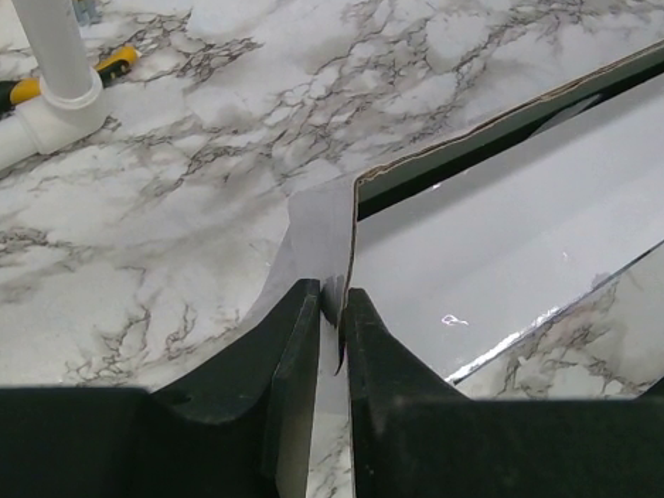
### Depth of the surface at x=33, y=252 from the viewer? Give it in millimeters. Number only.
345

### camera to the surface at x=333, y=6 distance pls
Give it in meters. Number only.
0.448

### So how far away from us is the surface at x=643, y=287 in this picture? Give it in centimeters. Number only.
45.3

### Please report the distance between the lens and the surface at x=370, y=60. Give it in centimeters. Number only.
44.3

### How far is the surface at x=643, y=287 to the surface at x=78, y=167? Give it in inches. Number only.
17.4

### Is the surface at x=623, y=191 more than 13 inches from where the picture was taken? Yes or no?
No.

